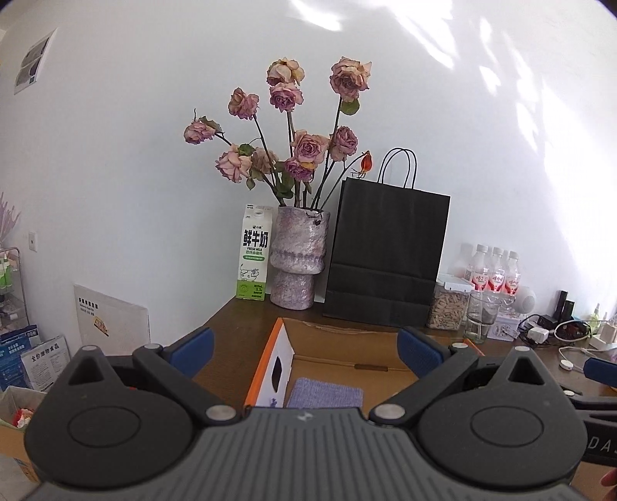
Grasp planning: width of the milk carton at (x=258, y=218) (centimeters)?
It measures about 6.8 centimeters.
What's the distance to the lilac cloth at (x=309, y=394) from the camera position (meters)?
0.362 meters, roughly.
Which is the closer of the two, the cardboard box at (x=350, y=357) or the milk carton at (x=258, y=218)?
That's the cardboard box.
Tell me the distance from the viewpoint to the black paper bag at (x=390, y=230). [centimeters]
About 63.9 centimeters.
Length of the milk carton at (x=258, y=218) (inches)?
9.1 inches end to end.
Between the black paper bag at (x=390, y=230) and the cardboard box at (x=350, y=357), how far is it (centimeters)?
Straight line: 31.5 centimeters.
